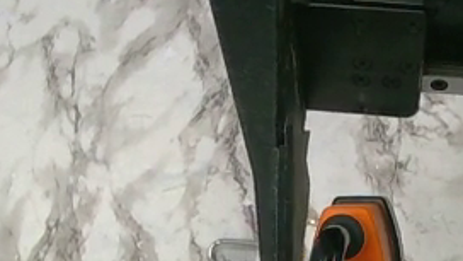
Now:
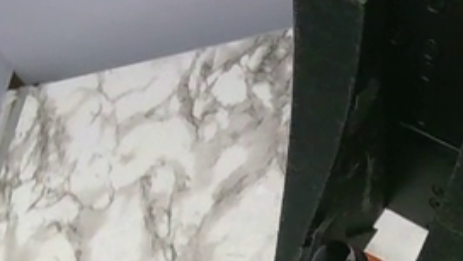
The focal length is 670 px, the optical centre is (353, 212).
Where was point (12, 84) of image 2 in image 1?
out of view
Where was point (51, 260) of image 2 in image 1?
out of view
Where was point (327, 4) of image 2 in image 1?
moved
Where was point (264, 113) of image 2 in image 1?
out of view
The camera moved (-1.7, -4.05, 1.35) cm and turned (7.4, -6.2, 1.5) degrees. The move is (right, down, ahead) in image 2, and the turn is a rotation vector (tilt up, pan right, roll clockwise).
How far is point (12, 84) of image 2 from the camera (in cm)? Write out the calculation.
Match in image 1: out of view, so can't triangulate
Estimated depth ≈ 84.7 cm
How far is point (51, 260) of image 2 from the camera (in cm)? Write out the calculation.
Match in image 1: out of view, so can't triangulate
Estimated depth ≈ 64.4 cm
